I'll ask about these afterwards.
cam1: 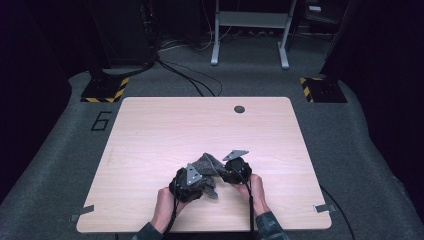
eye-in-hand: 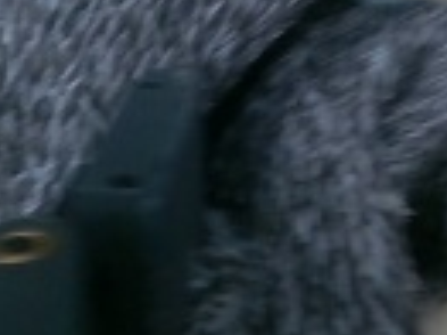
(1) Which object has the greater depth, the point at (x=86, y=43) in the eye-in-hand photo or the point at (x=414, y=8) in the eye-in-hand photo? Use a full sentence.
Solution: Checking the point at (x=86, y=43) in the eye-in-hand photo against the point at (x=414, y=8) in the eye-in-hand photo, the farther from the camera turns out to be the point at (x=414, y=8) in the eye-in-hand photo.
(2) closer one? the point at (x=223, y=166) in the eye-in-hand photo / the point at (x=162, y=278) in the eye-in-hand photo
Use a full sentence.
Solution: Of the point at (x=223, y=166) in the eye-in-hand photo and the point at (x=162, y=278) in the eye-in-hand photo, the camera is closer to the point at (x=162, y=278) in the eye-in-hand photo.
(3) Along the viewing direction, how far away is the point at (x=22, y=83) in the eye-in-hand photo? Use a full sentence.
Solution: The point at (x=22, y=83) in the eye-in-hand photo sits 10.8 cm from the camera.
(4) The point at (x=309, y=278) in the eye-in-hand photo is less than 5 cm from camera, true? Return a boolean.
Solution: False
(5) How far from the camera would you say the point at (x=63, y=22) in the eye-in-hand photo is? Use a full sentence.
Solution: The point at (x=63, y=22) in the eye-in-hand photo sits 10.9 cm from the camera.
